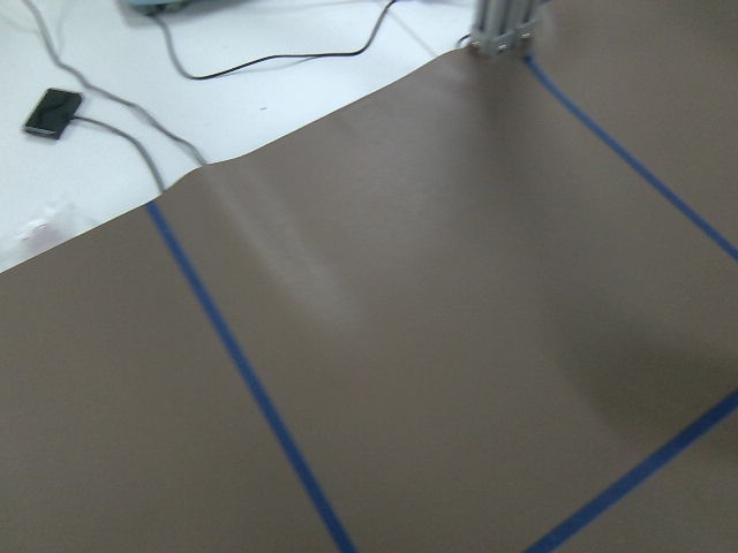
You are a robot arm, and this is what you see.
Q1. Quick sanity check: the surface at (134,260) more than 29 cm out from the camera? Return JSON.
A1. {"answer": true}

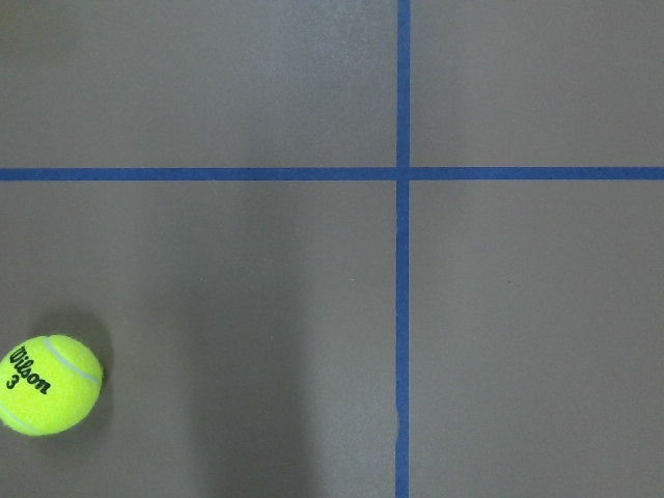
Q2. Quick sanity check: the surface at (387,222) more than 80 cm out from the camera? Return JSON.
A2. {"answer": false}

